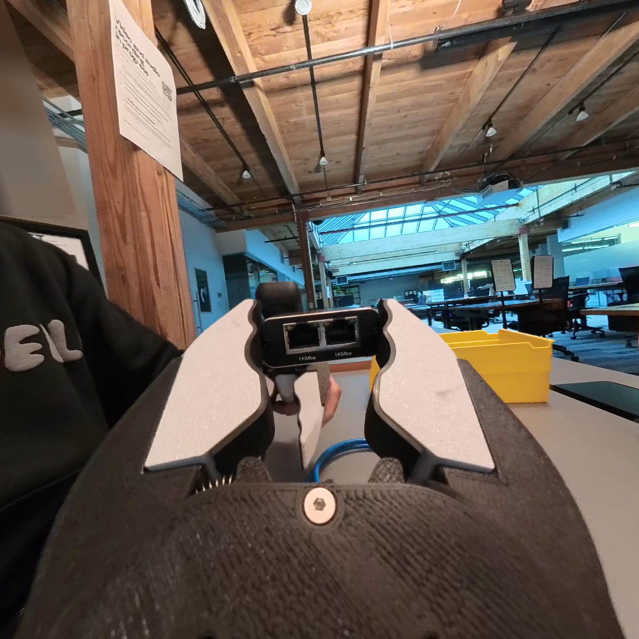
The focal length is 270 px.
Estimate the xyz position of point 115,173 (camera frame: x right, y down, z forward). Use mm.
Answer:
(-616, -442, 811)

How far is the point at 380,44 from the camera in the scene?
2.330 metres

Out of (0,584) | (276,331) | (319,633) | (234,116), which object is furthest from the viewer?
(234,116)

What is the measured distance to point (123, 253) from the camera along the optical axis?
0.821m

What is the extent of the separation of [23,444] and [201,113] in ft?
13.436

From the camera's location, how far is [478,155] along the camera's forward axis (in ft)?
15.668

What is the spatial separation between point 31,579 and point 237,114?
4175mm

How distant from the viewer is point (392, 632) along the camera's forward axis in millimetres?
37

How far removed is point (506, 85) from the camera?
334.3 centimetres

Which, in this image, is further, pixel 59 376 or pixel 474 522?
pixel 59 376

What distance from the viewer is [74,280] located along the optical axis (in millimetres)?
374

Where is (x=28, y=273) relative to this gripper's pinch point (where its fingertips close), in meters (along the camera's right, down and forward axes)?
(-0.345, -0.047, 0.173)

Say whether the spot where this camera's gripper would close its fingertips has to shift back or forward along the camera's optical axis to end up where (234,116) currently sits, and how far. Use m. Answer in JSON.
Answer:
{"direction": "forward", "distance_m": 3.180}

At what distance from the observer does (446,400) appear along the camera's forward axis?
0.075 m

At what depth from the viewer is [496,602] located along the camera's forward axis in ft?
0.130

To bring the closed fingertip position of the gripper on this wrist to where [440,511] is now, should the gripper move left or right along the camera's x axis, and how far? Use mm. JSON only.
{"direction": "right", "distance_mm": 22}

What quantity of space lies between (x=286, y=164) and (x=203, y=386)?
15.022 ft

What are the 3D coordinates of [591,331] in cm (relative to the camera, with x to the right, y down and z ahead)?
(463.0, 20.1, 456.2)

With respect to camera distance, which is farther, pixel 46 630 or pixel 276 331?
pixel 276 331

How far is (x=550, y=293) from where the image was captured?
10.227 feet

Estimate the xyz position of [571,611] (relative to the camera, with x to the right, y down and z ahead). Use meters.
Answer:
(0.038, 0.044, 0.041)

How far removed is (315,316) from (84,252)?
0.898 m

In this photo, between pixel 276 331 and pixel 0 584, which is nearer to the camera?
pixel 276 331

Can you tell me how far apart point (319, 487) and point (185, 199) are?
5.220 m

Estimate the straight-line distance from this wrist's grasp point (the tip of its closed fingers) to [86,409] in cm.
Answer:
35.9

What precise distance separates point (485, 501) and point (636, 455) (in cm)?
38.9

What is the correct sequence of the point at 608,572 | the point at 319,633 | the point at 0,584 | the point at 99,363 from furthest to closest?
the point at 99,363 > the point at 0,584 > the point at 608,572 > the point at 319,633
